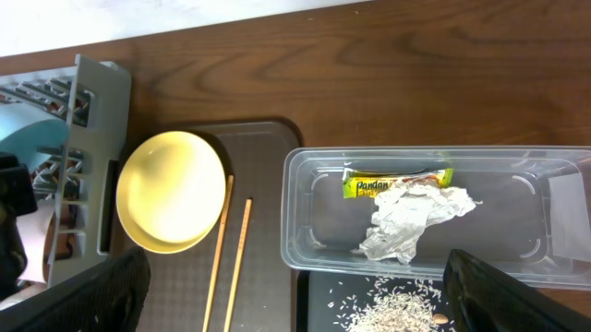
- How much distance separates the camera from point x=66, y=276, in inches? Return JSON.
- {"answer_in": 16.0}
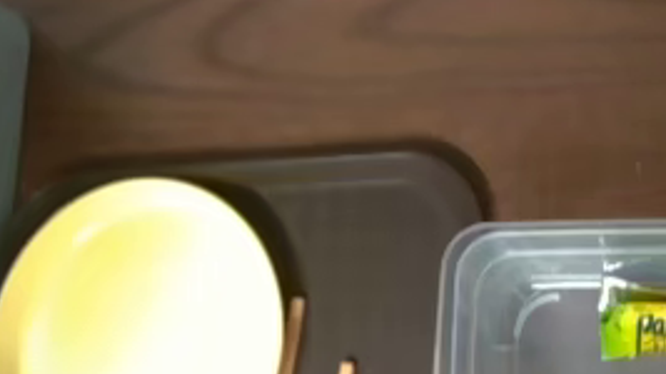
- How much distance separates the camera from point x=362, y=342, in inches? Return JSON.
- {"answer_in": 17.5}
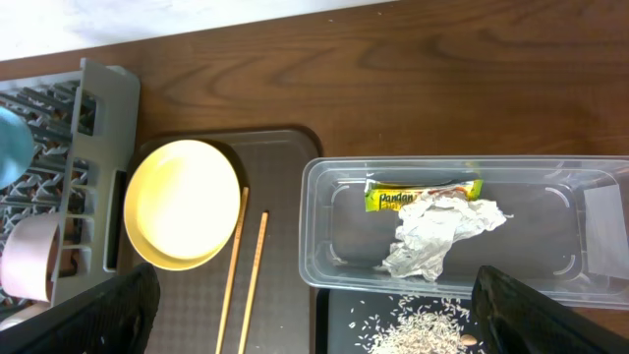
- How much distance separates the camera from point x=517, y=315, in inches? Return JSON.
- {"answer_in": 3.0}
